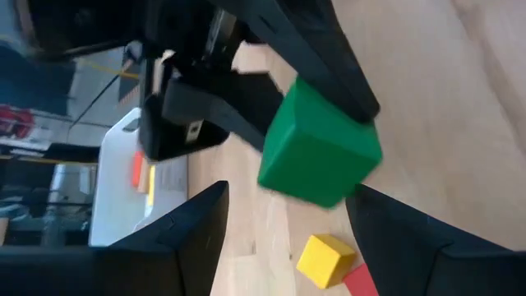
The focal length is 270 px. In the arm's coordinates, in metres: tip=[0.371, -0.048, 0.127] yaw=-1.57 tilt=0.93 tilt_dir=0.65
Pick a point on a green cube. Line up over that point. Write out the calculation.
Green cube: pixel (322, 150)
Spot straight below the gripper: (289, 197)
Offset right in the image ≈ 0.028 m
Offset up in the image ≈ 0.007 m
Image right, in the arm's axes = (cos(yaw), sin(yaw)) = (cos(-1.57), sin(-1.57)) = (0.001, -1.000)
Image up, in the arm's axes = (-sin(yaw), cos(yaw)) = (1.000, 0.001)
Move = offset right × image right + offset up × image up = 0.028 × (0.001, -1.000) + 0.007 × (1.000, 0.001) = (0.007, -0.028) m
New position = tip + move = (0.371, -0.048) + (0.007, -0.028) = (0.378, -0.076) m
Distance to move = √(0.007² + (-0.028)²) = 0.029 m
Lined up to begin with (within 0.02 m)? 0.029 ≥ 0.02, so no
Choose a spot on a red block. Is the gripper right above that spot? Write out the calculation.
Red block: pixel (358, 282)
Spot straight below the gripper: (289, 197)
Offset right in the image ≈ -0.023 m (measured parallel to the ground, though from here the point appears right of the landing spot)
Offset up in the image ≈ -0.044 m
Image right, in the arm's axes = (cos(yaw), sin(yaw)) = (cos(-1.57), sin(-1.57)) = (0.001, -1.000)
Image up, in the arm's axes = (-sin(yaw), cos(yaw)) = (1.000, 0.001)
Move = offset right × image right + offset up × image up = -0.023 × (0.001, -1.000) + (-0.044) × (1.000, 0.001) = (-0.044, 0.023) m
New position = tip + move = (0.371, -0.048) + (-0.044, 0.023) = (0.327, -0.025) m
Distance to move = √((-0.044)² + 0.023²) = 0.050 m
Lined up (within 0.02 m)? 0.050 ≥ 0.02, so no
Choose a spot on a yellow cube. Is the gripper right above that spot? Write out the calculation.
Yellow cube: pixel (327, 258)
Spot straight below the gripper: (289, 197)
Offset right in the image ≈ -0.042 m (measured parallel to the ground, though from here the point appears right of the landing spot)
Offset up in the image ≈ -0.028 m
Image right, in the arm's axes = (cos(yaw), sin(yaw)) = (cos(-1.57), sin(-1.57)) = (0.001, -1.000)
Image up, in the arm's axes = (-sin(yaw), cos(yaw)) = (1.000, 0.001)
Move = offset right × image right + offset up × image up = -0.042 × (0.001, -1.000) + (-0.028) × (1.000, 0.001) = (-0.028, 0.042) m
New position = tip + move = (0.371, -0.048) + (-0.028, 0.042) = (0.343, -0.006) m
Distance to move = √((-0.028)² + 0.042²) = 0.050 m
Lined up (within 0.02 m)? 0.050 ≥ 0.02, so no
